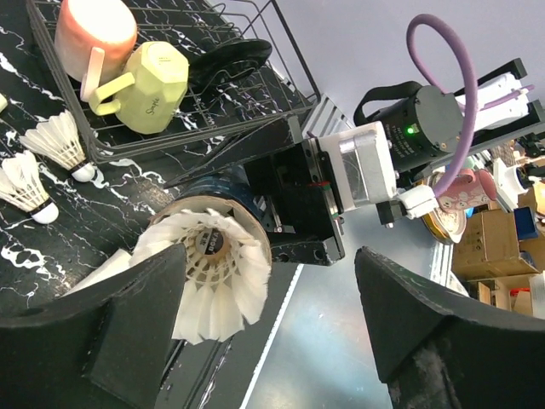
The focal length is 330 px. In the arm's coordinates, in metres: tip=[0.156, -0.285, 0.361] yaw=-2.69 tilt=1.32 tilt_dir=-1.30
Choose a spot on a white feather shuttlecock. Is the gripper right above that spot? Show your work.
White feather shuttlecock: pixel (227, 268)
Spot straight below the gripper: (229, 265)
Error right in the image ≈ 0.000 m
Error up in the image ≈ -0.001 m
Image right, in the arm's axes = (cos(yaw), sin(yaw)) = (cos(-2.69), sin(-2.69)) = (-0.900, -0.436)
Image up, in the arm's axes = (-sin(yaw), cos(yaw)) = (0.436, -0.900)
Move = error right × image right + error up × image up = 0.000 × (-0.900, -0.436) + (-0.001) × (0.436, -0.900) = (0.000, 0.001) m
New position = tip + move = (0.156, -0.285) + (0.000, 0.001) = (0.156, -0.284) m
Distance to move = √(0.000² + 0.001²) = 0.001 m
Lined up (within 0.02 m)? 0.001 < 0.02, so yes
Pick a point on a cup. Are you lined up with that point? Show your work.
Cup: pixel (95, 33)
Spot straight below the gripper: (229, 265)
Error right in the image ≈ -0.093 m
Error up in the image ≈ 0.293 m
Image right, in the arm's axes = (cos(yaw), sin(yaw)) = (cos(-2.69), sin(-2.69)) = (-0.900, -0.436)
Image up, in the arm's axes = (-sin(yaw), cos(yaw)) = (0.436, -0.900)
Move = error right × image right + error up × image up = -0.093 × (-0.900, -0.436) + 0.293 × (0.436, -0.900) = (0.211, -0.223) m
New position = tip + move = (0.156, -0.285) + (0.211, -0.223) = (0.367, -0.508) m
Distance to move = √(0.211² + (-0.223)²) = 0.307 m
Lined up (within 0.02 m)? 0.307 ≥ 0.02, so no
